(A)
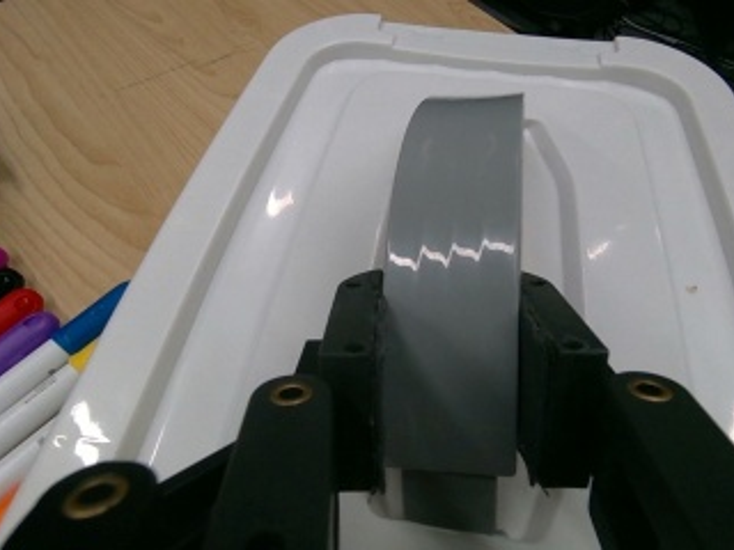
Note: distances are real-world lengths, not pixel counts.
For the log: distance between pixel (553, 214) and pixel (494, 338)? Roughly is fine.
13 cm
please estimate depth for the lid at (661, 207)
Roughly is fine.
20 cm
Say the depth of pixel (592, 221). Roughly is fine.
20 cm
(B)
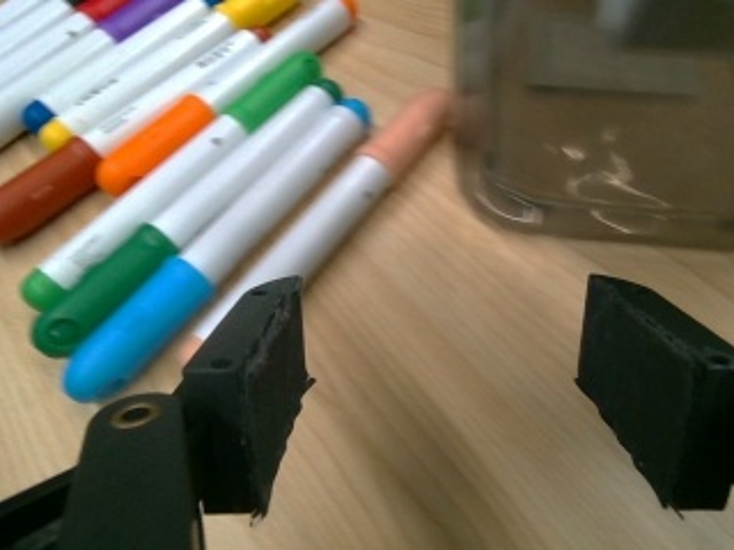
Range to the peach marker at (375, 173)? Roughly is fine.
18 cm
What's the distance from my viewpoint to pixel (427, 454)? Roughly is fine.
14 cm
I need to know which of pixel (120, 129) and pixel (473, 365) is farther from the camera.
pixel (120, 129)
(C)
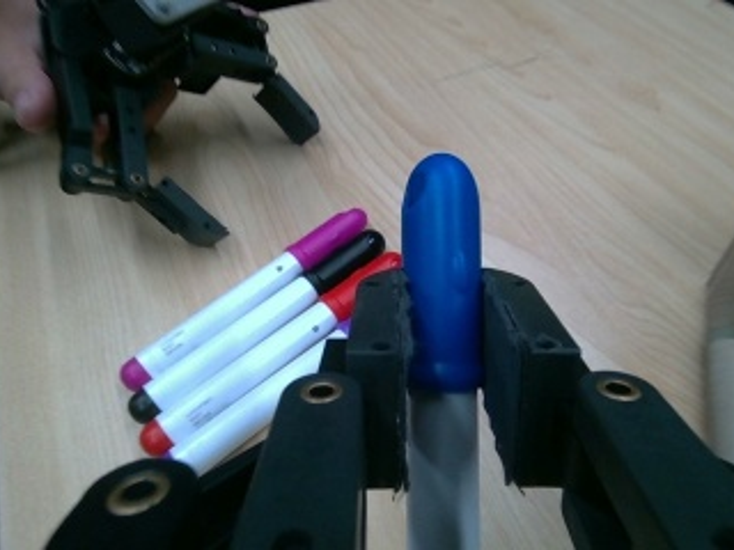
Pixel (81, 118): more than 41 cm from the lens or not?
no
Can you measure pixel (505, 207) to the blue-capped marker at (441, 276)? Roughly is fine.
19 cm
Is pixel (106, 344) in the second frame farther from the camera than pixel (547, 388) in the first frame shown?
yes
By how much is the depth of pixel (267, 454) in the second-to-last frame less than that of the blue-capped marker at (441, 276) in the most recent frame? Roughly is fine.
3 cm
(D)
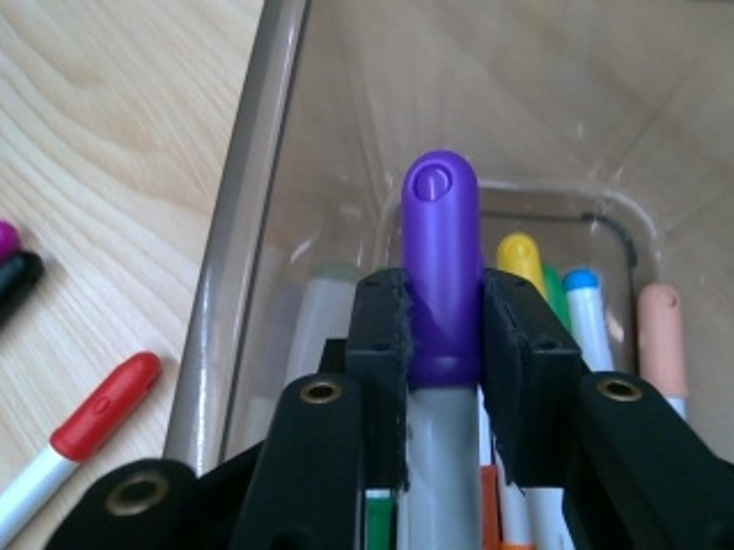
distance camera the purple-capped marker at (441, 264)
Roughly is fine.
11 cm
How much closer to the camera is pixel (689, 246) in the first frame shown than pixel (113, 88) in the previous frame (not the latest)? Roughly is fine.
5 cm
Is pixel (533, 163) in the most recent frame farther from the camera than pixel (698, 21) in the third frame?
no
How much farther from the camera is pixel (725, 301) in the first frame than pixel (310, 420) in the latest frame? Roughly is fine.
11 cm
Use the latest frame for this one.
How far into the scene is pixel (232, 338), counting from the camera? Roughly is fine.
9 cm
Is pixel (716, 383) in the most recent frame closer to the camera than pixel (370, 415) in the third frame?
no
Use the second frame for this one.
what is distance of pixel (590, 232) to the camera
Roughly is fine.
16 cm
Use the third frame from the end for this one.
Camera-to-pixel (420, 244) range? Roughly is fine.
17 cm
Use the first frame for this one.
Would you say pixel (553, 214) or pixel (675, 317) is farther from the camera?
pixel (553, 214)
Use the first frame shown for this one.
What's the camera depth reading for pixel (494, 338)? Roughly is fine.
9 cm
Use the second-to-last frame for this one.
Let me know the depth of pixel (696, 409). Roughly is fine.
20 cm
